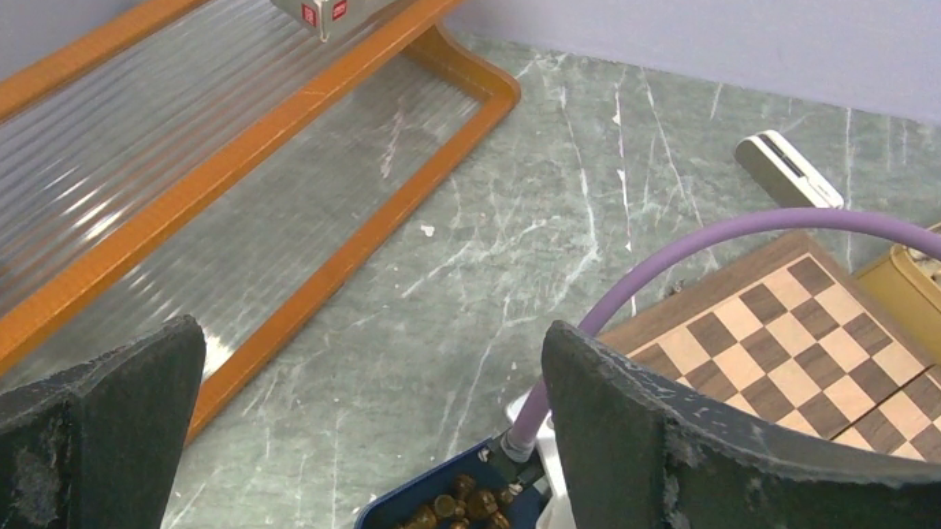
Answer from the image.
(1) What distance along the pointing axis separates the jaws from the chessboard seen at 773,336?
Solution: about 0.167 meters
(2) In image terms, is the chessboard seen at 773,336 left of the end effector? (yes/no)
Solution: no
